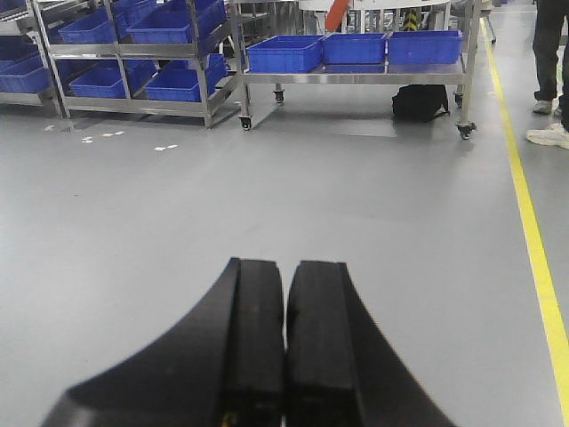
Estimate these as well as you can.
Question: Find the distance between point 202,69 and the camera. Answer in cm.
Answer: Around 294.2 centimetres.

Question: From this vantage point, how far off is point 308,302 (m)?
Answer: 0.096 metres from the camera.

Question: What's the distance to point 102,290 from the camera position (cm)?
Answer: It's about 154.9 centimetres away.

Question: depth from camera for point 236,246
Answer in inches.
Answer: 68.6 inches.

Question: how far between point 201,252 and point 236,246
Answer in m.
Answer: Best guess: 0.139 metres.

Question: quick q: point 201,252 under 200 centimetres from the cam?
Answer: Yes.

